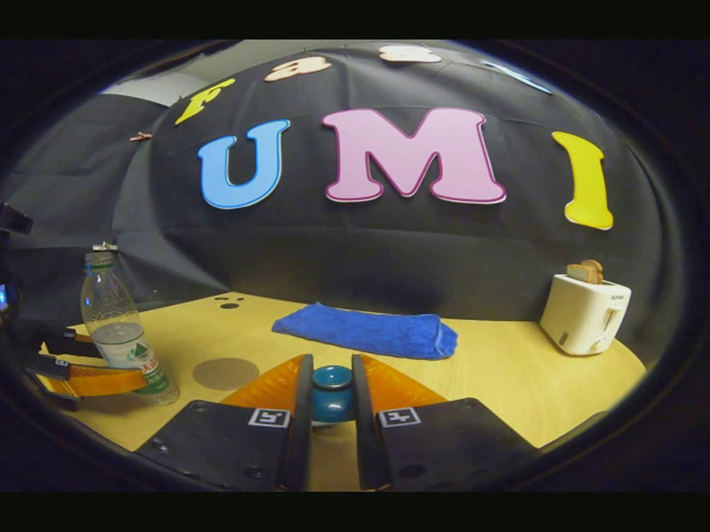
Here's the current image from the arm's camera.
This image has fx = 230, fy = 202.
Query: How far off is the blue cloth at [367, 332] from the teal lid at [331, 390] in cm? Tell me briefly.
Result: Best guess: 31.2 cm.
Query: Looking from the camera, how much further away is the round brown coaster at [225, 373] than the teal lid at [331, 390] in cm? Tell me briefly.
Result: About 13.8 cm further away.
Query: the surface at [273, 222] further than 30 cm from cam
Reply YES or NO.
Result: YES
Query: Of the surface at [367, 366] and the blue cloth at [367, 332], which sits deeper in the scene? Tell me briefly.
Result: That's the blue cloth at [367, 332].
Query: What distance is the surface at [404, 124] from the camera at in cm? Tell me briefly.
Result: Looks like 36.2 cm.
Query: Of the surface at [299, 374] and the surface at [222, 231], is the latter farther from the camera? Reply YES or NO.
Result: YES
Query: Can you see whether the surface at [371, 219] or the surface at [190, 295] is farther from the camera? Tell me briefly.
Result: Looks like the surface at [190, 295].
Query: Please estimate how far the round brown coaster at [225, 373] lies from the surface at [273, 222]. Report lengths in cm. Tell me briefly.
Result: It comes to 40.5 cm.
